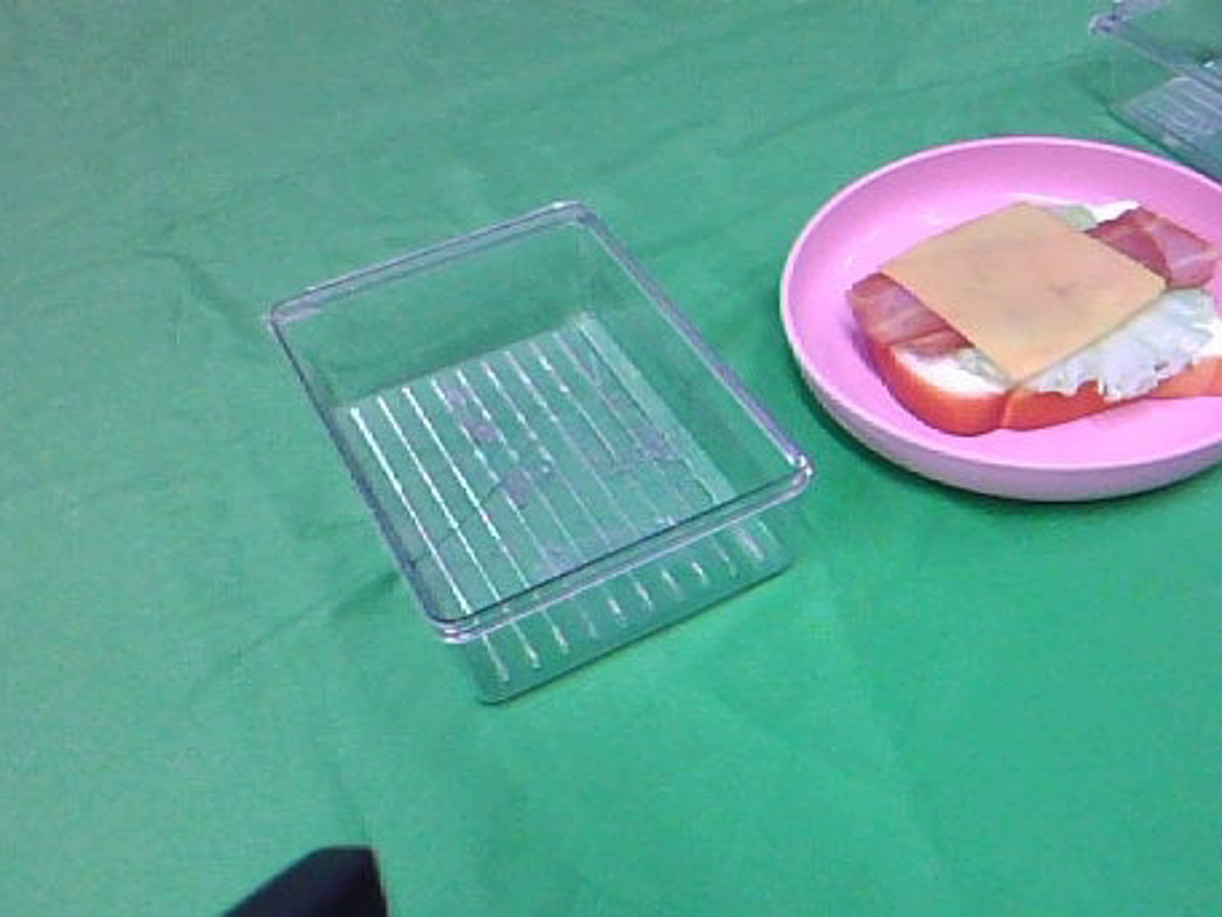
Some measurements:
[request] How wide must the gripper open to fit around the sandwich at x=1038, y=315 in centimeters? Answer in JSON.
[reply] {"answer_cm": 14.0}
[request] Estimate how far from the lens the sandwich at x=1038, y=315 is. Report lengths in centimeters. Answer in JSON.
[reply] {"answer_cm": 51.2}
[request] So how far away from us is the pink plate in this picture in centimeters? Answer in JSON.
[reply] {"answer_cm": 50.4}
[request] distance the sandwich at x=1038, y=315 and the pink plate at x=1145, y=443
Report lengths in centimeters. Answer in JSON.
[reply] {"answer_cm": 6.5}
